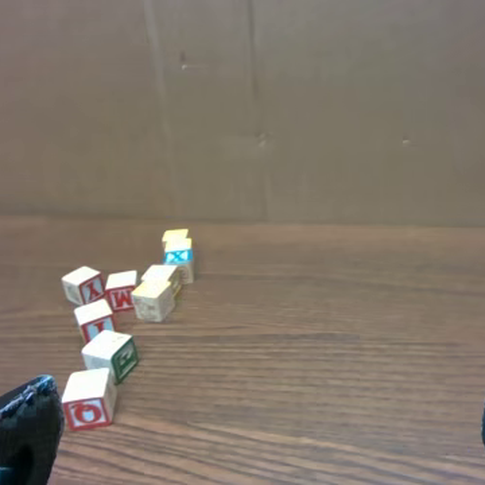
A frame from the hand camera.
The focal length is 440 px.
how far ahead along the gripper direction is the block at <89, 398>
Roughly is fine.
6 in.
Operator question: is the block at <89, 398> on the right of the gripper? True or false?
False.
